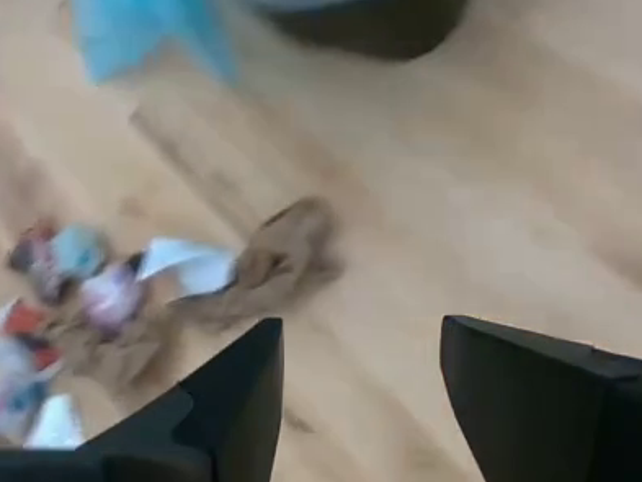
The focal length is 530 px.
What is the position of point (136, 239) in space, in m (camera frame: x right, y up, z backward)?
(-0.150, 0.001, -0.427)

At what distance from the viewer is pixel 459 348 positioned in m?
0.10

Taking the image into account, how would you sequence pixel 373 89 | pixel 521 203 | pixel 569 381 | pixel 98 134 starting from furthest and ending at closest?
pixel 98 134
pixel 373 89
pixel 521 203
pixel 569 381

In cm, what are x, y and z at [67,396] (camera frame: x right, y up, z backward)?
(-21.2, -13.0, -43.6)

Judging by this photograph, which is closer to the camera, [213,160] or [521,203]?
[521,203]

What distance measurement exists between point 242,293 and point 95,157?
0.21 m

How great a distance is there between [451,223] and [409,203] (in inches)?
1.18

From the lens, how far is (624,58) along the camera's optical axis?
0.30 meters

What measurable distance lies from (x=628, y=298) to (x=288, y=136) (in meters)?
0.24

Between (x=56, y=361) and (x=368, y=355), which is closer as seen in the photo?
(x=368, y=355)

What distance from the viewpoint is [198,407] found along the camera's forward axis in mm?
66

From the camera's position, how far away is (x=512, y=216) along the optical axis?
313mm

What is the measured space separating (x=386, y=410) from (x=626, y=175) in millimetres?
194

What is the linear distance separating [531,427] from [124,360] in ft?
1.17

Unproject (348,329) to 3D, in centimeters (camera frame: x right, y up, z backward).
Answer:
(1.8, -5.8, -34.6)

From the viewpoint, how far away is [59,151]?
0.48m

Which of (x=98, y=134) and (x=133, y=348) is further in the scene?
(x=98, y=134)

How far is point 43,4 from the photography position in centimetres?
51.2

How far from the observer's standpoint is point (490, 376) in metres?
0.09

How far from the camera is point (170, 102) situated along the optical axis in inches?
16.95

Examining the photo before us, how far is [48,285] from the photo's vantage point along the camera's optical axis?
17.63 inches

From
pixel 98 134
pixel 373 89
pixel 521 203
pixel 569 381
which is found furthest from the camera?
pixel 98 134

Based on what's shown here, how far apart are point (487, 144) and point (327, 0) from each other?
13.7 centimetres
